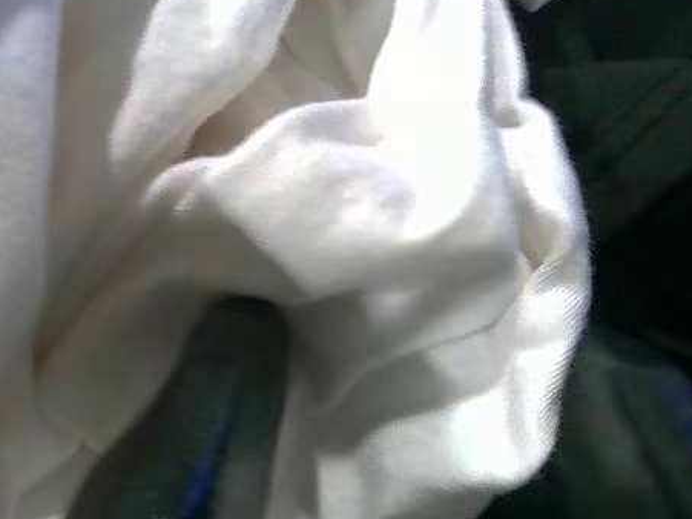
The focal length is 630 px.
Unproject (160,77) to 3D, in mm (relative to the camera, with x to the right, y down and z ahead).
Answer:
(-24, -23, 82)

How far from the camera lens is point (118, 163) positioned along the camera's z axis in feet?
0.271

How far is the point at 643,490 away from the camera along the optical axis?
0.067 m

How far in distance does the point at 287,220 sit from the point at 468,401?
3.9 centimetres

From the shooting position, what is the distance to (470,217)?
0.077 m

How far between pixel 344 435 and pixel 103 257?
0.151 ft

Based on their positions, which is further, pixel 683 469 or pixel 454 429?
pixel 454 429

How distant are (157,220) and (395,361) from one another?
0.039m

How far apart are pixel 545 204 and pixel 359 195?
1.03 inches

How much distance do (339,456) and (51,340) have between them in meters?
0.048

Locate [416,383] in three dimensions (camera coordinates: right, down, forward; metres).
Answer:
(0.011, 0.019, 0.092)

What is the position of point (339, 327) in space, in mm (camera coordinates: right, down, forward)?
(-1, 10, 87)

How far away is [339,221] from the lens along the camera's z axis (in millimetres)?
78

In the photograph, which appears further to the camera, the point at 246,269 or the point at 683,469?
the point at 246,269

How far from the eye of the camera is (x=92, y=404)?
0.092 meters

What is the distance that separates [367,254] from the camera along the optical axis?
3.09 inches

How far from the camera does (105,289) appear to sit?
0.087 m

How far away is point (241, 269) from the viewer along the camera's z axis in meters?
0.083

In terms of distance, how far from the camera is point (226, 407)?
0.222ft
